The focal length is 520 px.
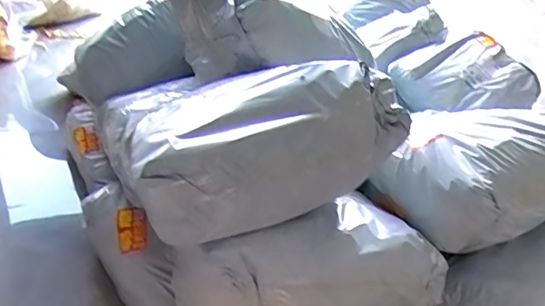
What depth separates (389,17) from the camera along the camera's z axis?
150.5 centimetres

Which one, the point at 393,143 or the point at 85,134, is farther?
the point at 85,134

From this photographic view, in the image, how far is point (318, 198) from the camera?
71.2 centimetres

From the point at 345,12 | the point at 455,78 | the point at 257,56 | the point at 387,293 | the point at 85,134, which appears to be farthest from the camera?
the point at 345,12

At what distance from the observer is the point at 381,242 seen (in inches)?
29.04

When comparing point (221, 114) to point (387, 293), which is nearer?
point (221, 114)

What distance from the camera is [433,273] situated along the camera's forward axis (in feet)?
2.492

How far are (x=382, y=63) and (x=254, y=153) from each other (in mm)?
761

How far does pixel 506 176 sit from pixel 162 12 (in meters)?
0.739

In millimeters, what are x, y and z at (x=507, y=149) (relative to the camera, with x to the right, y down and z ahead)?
(357, -5, 791)

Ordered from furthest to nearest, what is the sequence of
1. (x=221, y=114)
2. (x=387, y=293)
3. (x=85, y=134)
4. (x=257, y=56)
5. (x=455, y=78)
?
(x=455, y=78) > (x=85, y=134) > (x=257, y=56) > (x=387, y=293) > (x=221, y=114)

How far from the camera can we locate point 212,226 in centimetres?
63.7

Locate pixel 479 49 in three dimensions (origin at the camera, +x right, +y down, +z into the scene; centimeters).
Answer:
(53.5, -26.9, 134.6)

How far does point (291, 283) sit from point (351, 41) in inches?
20.91

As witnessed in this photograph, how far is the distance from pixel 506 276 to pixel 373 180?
9.89 inches

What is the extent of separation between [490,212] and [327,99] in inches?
11.54

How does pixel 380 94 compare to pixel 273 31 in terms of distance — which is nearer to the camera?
pixel 380 94

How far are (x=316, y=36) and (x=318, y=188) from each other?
36.4cm

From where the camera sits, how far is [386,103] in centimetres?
70.9

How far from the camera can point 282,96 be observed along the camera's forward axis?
0.691 m

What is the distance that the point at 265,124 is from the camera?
657mm

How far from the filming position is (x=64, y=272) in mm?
1007

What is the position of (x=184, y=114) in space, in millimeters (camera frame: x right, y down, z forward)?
(-115, -51, 686)
